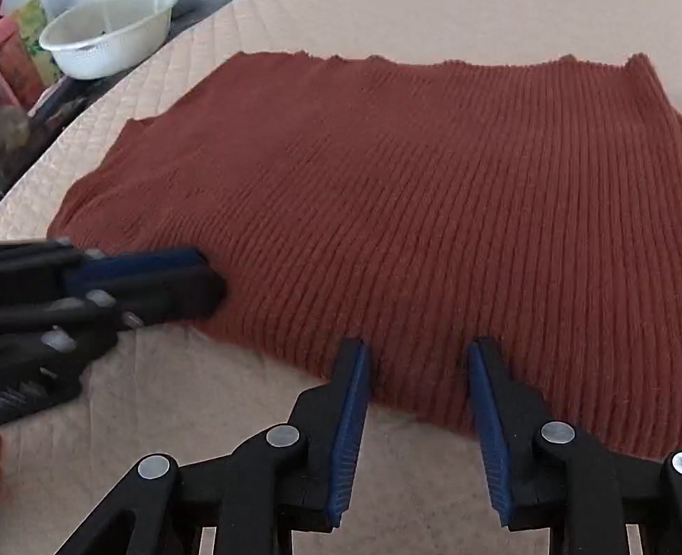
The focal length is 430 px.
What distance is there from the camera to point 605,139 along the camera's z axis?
148 mm

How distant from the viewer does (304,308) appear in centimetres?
14.5

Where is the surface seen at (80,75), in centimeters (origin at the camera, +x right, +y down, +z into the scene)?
(-38.3, -26.7, 48.5)

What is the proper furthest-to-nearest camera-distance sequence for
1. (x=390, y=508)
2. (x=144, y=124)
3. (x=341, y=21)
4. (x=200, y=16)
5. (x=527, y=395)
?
(x=200, y=16)
(x=341, y=21)
(x=144, y=124)
(x=390, y=508)
(x=527, y=395)

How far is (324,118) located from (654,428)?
199 millimetres

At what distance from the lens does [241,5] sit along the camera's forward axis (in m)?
0.517

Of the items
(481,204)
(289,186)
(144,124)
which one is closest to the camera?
(481,204)

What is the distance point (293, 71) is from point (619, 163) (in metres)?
0.213

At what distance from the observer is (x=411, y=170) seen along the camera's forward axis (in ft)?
0.551

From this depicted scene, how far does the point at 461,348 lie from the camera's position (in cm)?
12.0

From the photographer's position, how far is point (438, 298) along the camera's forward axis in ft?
0.425

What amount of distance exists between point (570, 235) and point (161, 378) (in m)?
0.165

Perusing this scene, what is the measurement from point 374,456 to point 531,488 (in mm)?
67

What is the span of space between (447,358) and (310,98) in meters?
0.177

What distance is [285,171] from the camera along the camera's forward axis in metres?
0.188

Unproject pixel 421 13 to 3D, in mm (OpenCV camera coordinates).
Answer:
(63, -228, 322)

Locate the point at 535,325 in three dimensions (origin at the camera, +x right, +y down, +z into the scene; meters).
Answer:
(0.055, 0.015, 0.115)

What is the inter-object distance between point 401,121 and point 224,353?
13.2cm

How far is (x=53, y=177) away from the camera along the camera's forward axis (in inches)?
13.52

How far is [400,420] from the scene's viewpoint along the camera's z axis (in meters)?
0.129

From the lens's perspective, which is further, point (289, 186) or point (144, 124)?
point (144, 124)

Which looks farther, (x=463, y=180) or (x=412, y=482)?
(x=463, y=180)
